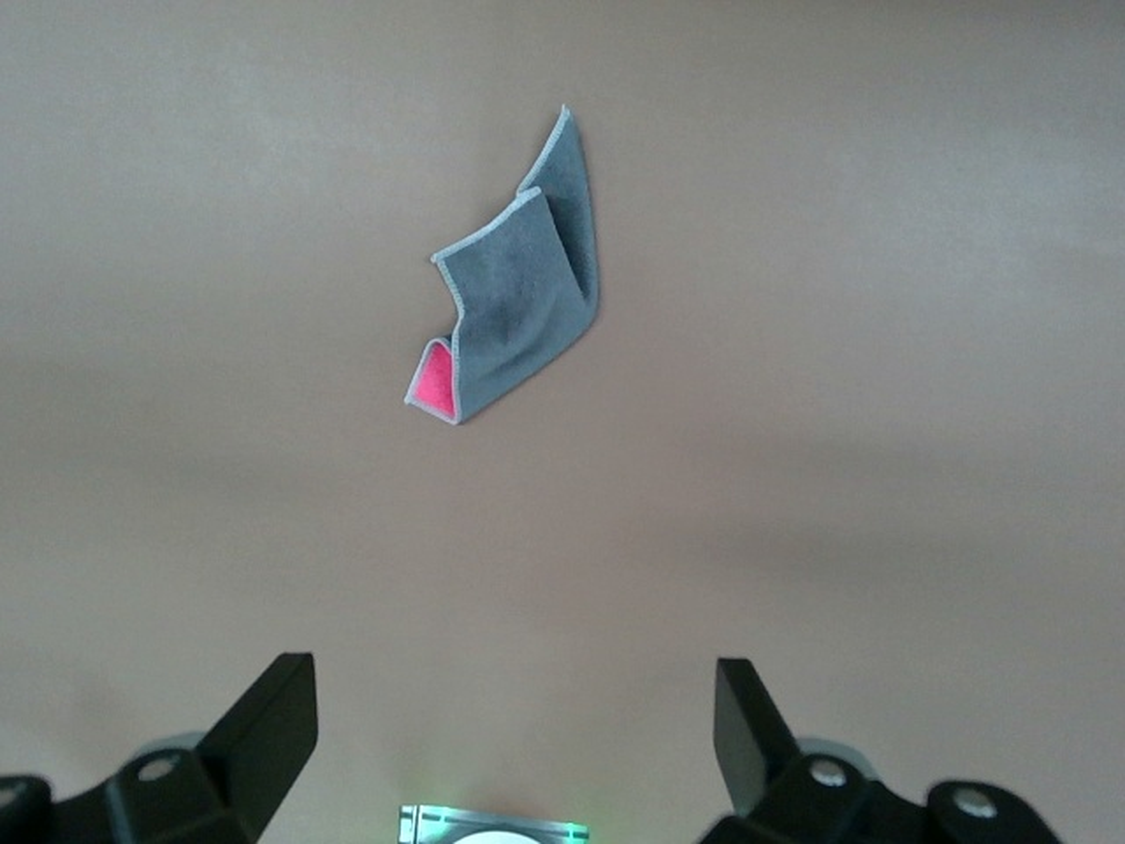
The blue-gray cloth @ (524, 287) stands 3.9 centimeters high.
